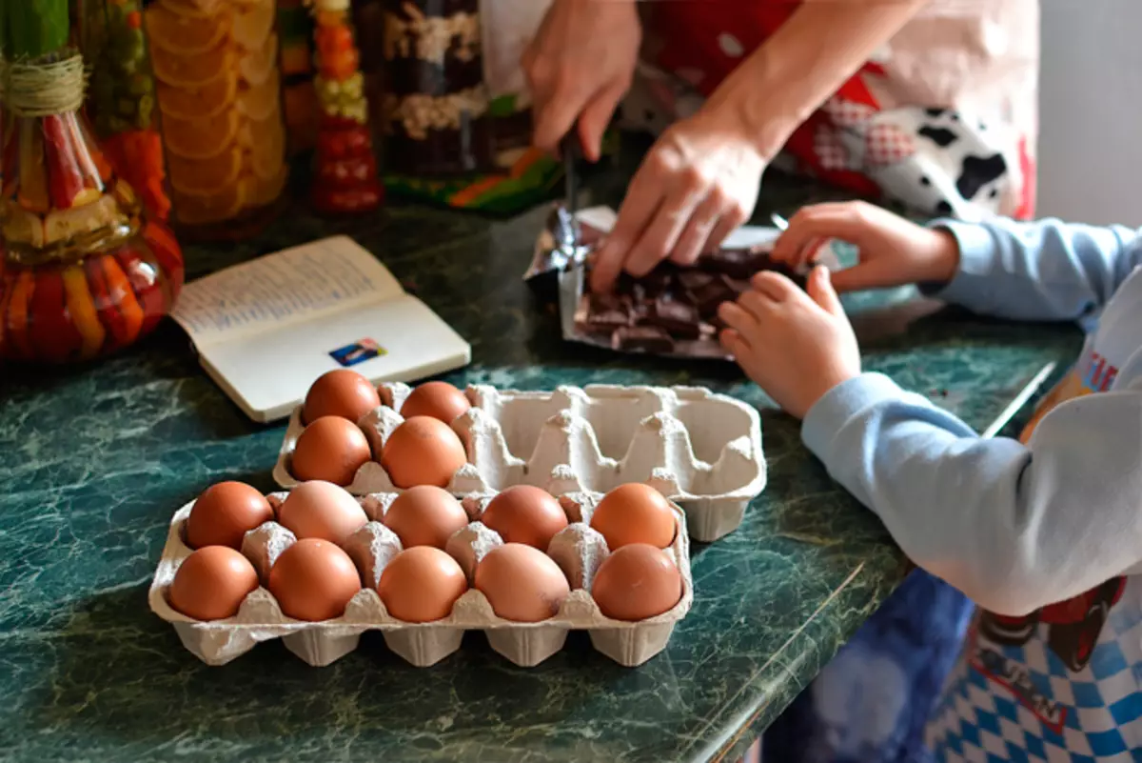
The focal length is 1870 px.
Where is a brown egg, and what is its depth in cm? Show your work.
Pixel: (521, 583)
Edges: (478, 564), (561, 602)
Apparent size = √((561 - 478)² + (602 - 564)²) = 91 px
Physical size ≈ 4.0 cm
Depth = focal length · physical size / apparent size = 1870 · 4.0 / 91 = 82.2 cm
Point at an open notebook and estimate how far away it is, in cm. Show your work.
Pixel: (312, 326)
Edges: (175, 319), (469, 346)
Apparent size = √((469 - 175)² + (346 - 319)²) = 295 px
Physical size ≈ 16.8 cm
Depth = focal length · physical size / apparent size = 1870 · 16.8 / 295 = 106.5 cm
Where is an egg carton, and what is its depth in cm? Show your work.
Pixel: (441, 632)
Edges: (148, 596), (692, 592)
Apparent size = √((692 - 148)² + (596 - 592)²) = 544 px
Physical size ≈ 23.9 cm
Depth = focal length · physical size / apparent size = 1870 · 23.9 / 544 = 82.2 cm
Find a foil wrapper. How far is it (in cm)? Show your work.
Pixel: (575, 292)
Edges: (526, 274), (835, 268)
Apparent size = √((835 - 526)² + (274 - 268)²) = 309 px
Physical size ≈ 18.1 cm
Depth = focal length · physical size / apparent size = 1870 · 18.1 / 309 = 109.5 cm
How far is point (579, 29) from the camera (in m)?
1.17
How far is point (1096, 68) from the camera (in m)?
1.39
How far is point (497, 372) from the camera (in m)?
1.04
